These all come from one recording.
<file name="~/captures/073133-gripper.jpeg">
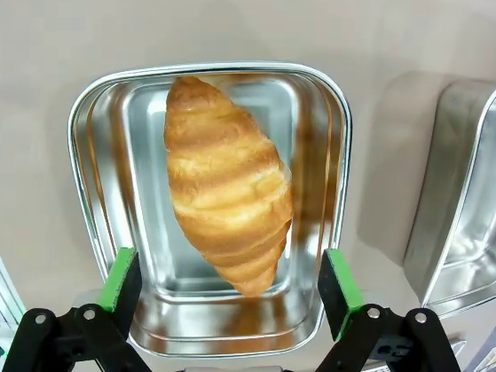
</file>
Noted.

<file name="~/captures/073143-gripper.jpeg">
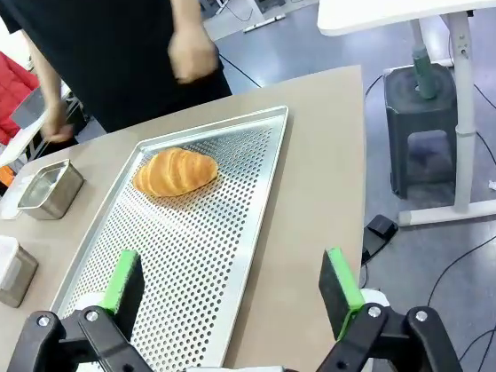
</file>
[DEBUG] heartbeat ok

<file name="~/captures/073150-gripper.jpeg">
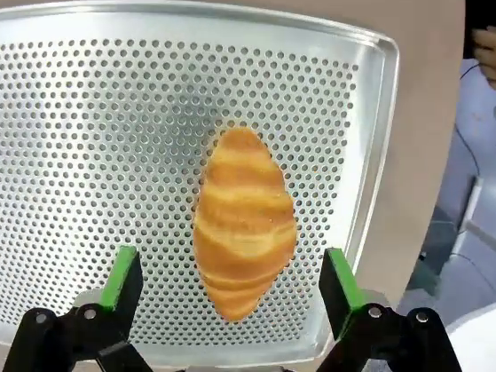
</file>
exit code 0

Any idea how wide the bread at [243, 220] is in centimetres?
Approximately 6.4 centimeters

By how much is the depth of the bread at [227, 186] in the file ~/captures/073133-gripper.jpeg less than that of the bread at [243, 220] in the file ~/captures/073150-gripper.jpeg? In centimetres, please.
3.0 centimeters

